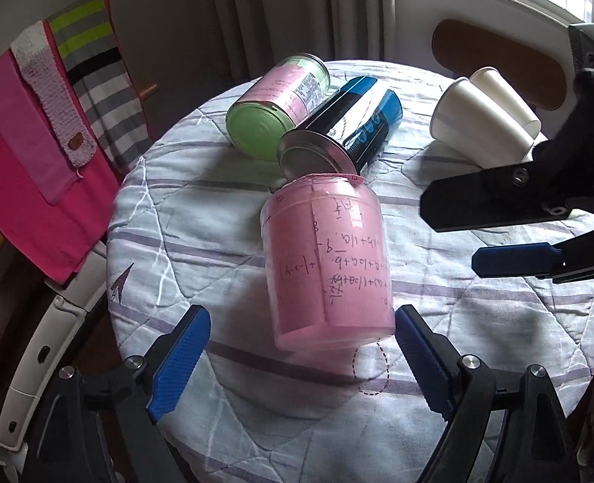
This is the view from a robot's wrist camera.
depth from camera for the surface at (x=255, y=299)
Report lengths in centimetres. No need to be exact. Around 15cm.
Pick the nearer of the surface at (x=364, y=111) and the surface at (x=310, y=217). Pretty sure it's the surface at (x=310, y=217).
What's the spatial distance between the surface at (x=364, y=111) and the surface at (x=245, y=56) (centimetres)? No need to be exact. The distance is about 108cm.
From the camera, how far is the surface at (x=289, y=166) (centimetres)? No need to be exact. 18cm or so.
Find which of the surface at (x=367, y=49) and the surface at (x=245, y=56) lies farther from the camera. The surface at (x=245, y=56) is farther.
